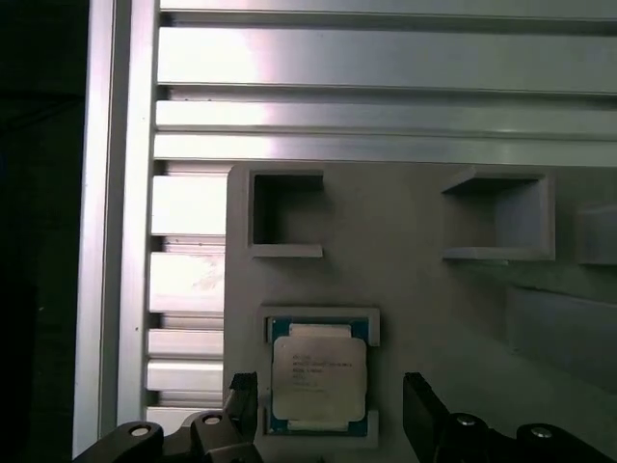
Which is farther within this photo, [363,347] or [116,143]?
[116,143]

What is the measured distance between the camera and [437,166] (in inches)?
7.63

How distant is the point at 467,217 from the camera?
7.56 inches

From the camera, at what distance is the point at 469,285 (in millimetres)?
191

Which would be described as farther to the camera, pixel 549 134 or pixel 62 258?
pixel 62 258

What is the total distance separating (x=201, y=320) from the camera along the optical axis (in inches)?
7.82

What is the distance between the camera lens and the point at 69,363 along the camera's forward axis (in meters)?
1.02

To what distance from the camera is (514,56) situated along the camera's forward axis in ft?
0.66

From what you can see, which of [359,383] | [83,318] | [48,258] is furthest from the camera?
[48,258]

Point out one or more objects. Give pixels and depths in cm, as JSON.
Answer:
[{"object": "shallow square pocket", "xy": [324, 315], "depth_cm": 17.8}, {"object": "cpu", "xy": [320, 378], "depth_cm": 17.3}]

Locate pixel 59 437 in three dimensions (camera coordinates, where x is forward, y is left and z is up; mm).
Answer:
(1016, 665, -543)

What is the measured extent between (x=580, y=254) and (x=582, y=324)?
0.210ft

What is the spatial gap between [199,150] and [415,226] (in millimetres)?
118

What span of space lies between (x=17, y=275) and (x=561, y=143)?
4.112 feet

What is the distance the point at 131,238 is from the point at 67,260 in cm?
101.0

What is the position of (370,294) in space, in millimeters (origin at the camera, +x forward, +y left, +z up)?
(191, -32, -30)

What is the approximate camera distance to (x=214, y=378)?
7.73 inches

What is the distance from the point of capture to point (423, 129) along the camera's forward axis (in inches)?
7.92
